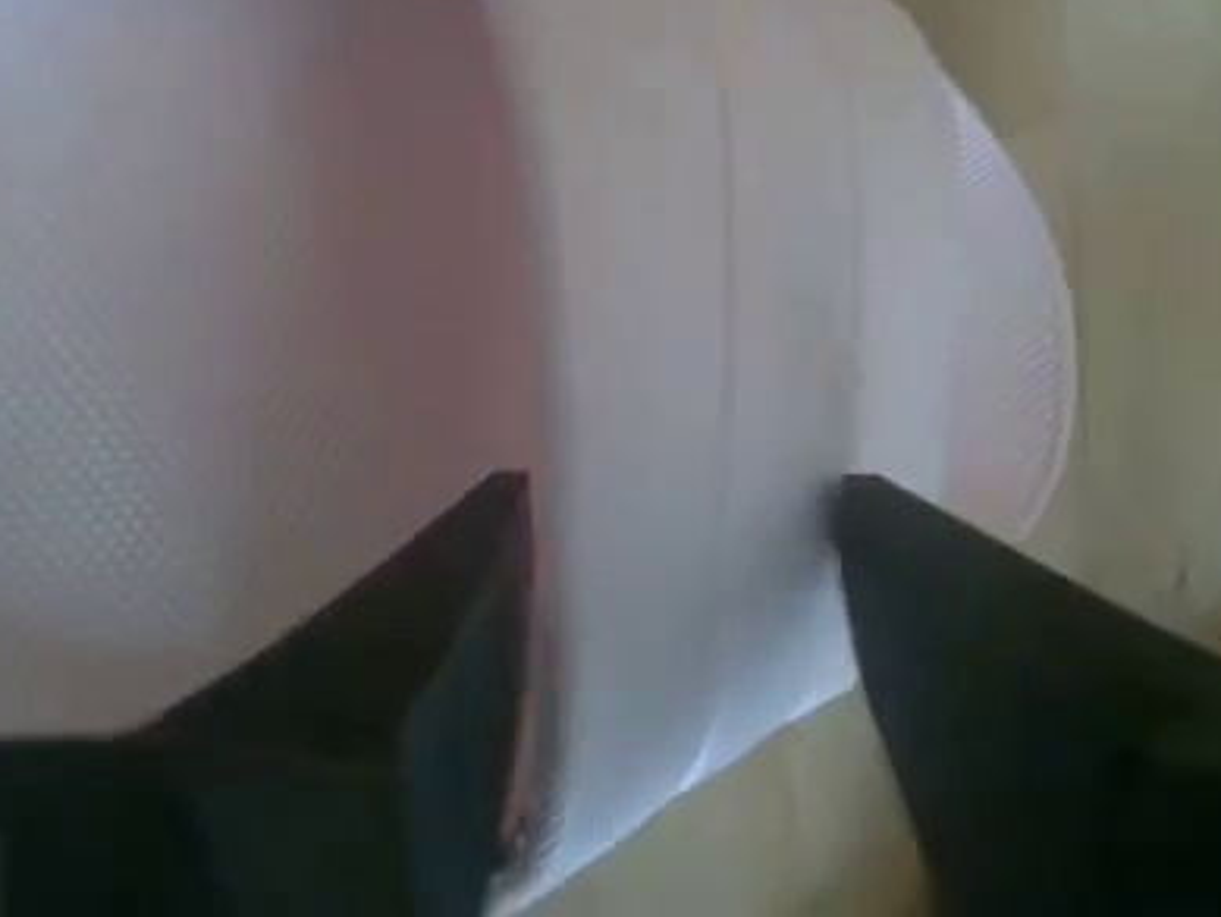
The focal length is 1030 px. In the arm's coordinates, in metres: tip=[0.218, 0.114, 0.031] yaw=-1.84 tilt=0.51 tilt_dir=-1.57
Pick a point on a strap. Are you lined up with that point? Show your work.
Strap: pixel (679, 416)
Spot straight below the gripper: (707, 528)
Error right in the image ≈ -0.011 m
Error up in the image ≈ 0.016 m
Image right, in the arm's axes = (cos(yaw), sin(yaw)) = (cos(-1.84), sin(-1.84)) = (-0.266, -0.964)
Image up, in the arm's axes = (-sin(yaw), cos(yaw)) = (0.964, -0.266)
Move = error right * image right + error up * image up = -0.011 * (-0.266, -0.964) + 0.016 * (0.964, -0.266) = (0.018, 0.006) m
New position = tip + move = (0.218, 0.114) + (0.018, 0.006) = (0.236, 0.120) m
Distance to move = sqrt(0.018^2 + 0.006^2) = 0.019 m
Lined up (within 0.02 m)? 0.019 < 0.02, so yes
